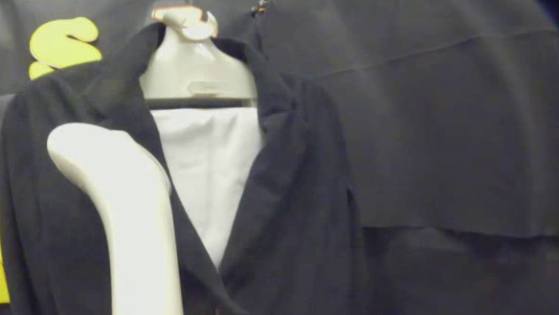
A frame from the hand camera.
From this vantage point, how far off is the spot at pixel (x=284, y=50)?
[A] 19.9 cm
[B] 90.4 cm
[C] 192.5 cm
[D] 42.4 cm
[B]
Is the camera closer to the garment steamer near (x=136, y=281) than to the mannequin near (x=195, y=66)?
[A] No
[B] Yes
[B]
How far away from the viewer does the spot at pixel (x=272, y=56) sit?
[A] 95.5 cm
[B] 136.0 cm
[C] 193.8 cm
[A]
Next: the dark jacket near (x=301, y=252) or the spot at pixel (x=346, y=172), which is closer to the camera?
[A] the dark jacket near (x=301, y=252)
[B] the spot at pixel (x=346, y=172)
[A]
Depth reading at the spot at pixel (x=91, y=283)?
[A] 19.9 cm
[B] 34.5 cm
[A]
